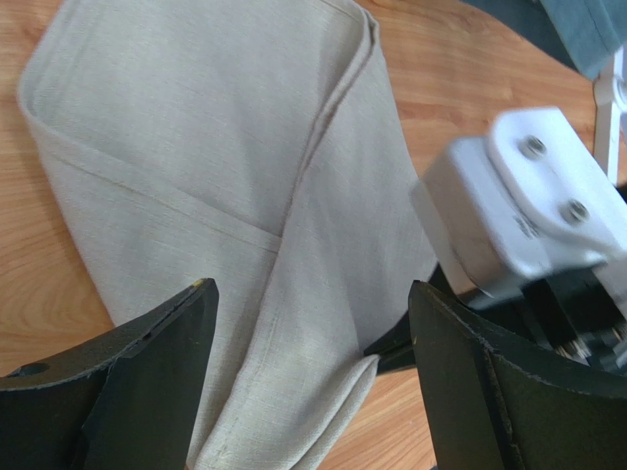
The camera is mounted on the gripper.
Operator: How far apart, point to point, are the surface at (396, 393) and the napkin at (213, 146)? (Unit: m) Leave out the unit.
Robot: 0.202
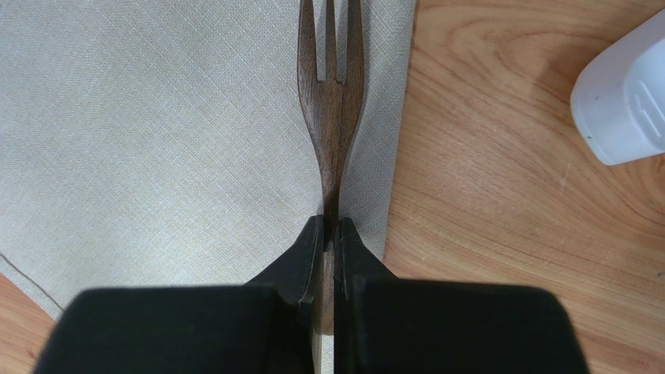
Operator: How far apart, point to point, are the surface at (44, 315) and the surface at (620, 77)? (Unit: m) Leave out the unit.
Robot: 0.333
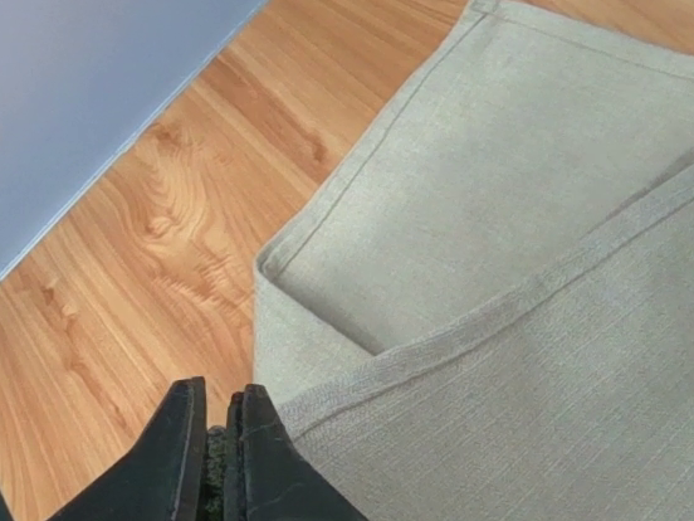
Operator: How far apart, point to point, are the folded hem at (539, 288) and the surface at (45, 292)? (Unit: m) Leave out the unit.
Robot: 0.290
